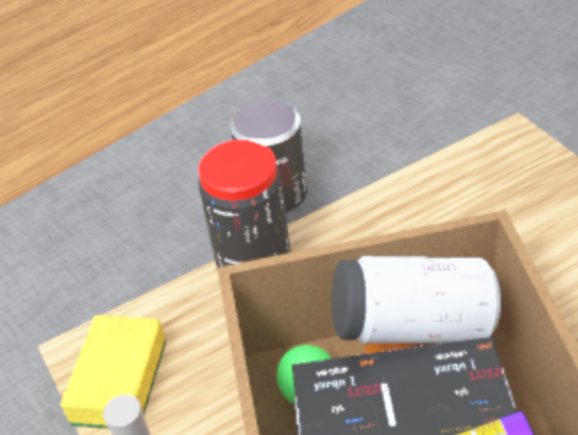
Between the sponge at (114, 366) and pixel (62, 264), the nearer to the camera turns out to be the sponge at (114, 366).
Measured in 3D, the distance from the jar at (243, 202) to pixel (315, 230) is 16.1 cm.
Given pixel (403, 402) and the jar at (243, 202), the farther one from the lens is the jar at (243, 202).
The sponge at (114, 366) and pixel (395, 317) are 26.9 cm apart.
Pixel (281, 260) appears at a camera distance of 75.8 cm.
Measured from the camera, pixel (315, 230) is 94.7 cm away.
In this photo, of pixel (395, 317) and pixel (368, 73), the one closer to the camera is pixel (395, 317).
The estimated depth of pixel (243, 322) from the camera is 80.1 cm.
